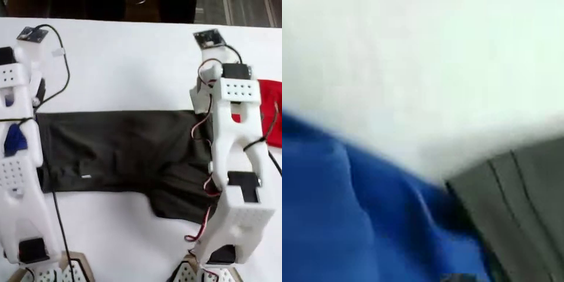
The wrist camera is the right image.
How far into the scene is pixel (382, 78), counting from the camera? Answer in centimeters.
17.3 cm
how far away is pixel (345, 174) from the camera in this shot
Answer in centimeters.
15.9 cm
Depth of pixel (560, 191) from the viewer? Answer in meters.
0.169 m
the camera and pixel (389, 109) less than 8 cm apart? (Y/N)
N
